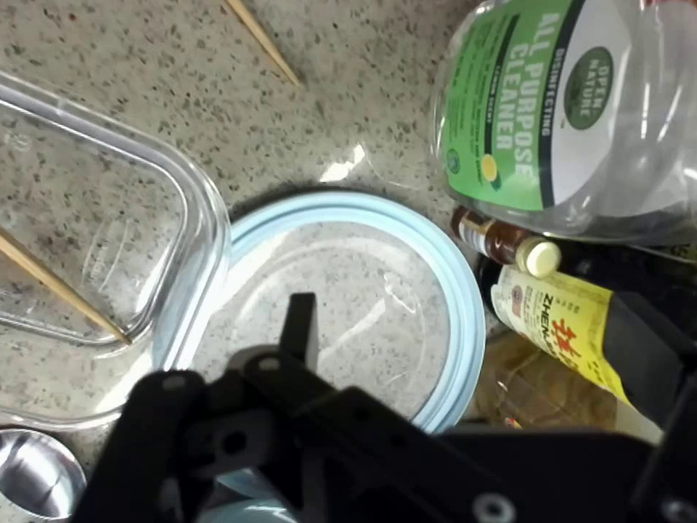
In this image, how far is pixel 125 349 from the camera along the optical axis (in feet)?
0.917

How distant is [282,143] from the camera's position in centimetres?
28.1

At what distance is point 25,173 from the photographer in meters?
0.252

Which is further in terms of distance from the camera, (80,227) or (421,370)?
(421,370)

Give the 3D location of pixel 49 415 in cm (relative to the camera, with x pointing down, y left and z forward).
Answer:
(7.8, 15.2, 27.6)

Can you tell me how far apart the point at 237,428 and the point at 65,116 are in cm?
20.3

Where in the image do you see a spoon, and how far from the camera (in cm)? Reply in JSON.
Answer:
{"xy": [32, 472], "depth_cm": 27.7}

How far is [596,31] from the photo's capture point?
0.644 feet

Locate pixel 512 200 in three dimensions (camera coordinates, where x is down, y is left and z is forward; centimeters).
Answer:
(-2.8, -7.4, 23.7)

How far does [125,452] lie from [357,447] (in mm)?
39

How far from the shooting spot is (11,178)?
251 millimetres

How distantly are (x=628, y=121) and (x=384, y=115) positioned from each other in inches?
5.22

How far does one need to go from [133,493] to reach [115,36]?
0.232 m

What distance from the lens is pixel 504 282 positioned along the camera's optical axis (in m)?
0.306

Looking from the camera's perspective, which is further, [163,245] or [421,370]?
[421,370]

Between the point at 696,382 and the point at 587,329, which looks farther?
the point at 587,329

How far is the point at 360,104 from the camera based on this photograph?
287 millimetres

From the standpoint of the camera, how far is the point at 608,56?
192 mm
